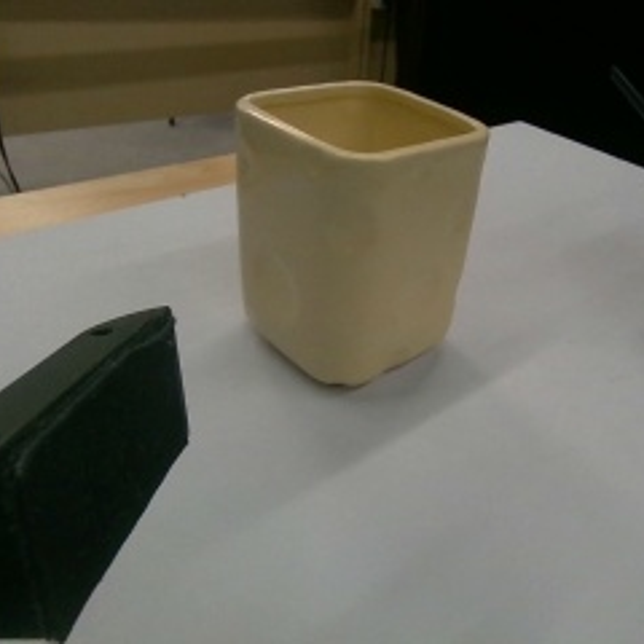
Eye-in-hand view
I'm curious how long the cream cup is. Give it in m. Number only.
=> 0.141
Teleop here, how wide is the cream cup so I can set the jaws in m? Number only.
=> 0.100
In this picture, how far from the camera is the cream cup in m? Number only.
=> 0.211
